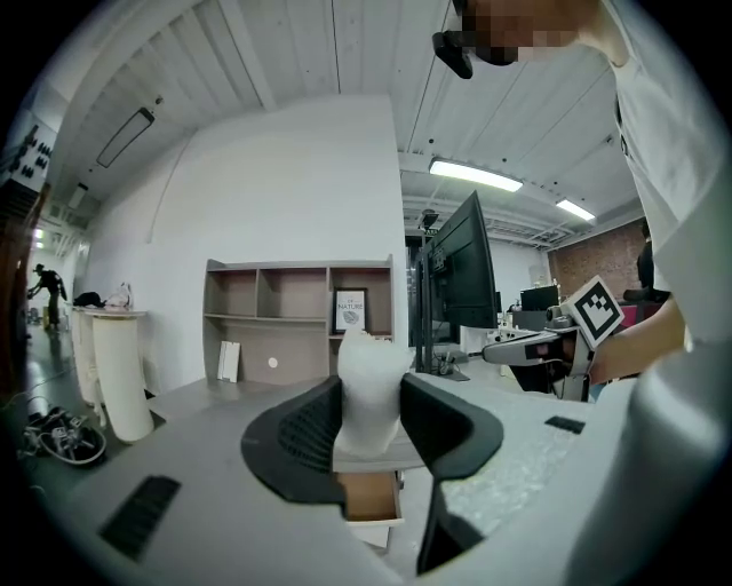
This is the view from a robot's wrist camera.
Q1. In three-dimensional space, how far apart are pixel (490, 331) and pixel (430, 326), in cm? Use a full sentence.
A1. A string stretched from pixel (490, 331) to pixel (430, 326) would measure 327.9 centimetres.

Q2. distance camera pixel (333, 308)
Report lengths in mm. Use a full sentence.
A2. Pixel (333, 308) is at a depth of 754 millimetres.

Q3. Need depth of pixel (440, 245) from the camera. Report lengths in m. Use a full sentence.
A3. Pixel (440, 245) has a depth from the camera of 1.185 metres.

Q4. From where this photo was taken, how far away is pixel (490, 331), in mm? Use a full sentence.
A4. The z-distance from the camera to pixel (490, 331) is 3360 millimetres.

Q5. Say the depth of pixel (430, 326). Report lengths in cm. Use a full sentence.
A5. From where the picture was taken, pixel (430, 326) is about 113.5 centimetres away.

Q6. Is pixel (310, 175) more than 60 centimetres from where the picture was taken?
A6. Yes

